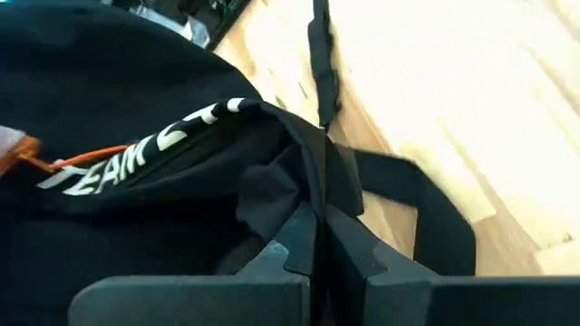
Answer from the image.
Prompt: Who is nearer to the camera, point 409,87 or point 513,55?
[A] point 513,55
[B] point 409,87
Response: A

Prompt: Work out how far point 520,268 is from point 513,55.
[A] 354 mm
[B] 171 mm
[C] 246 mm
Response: B

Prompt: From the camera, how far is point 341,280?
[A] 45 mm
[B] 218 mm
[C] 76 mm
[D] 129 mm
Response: C

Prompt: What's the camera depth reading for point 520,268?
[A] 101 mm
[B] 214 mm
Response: B

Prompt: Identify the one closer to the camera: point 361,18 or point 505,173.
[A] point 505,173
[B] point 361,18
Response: A

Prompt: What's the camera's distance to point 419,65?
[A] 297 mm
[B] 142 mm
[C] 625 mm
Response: A

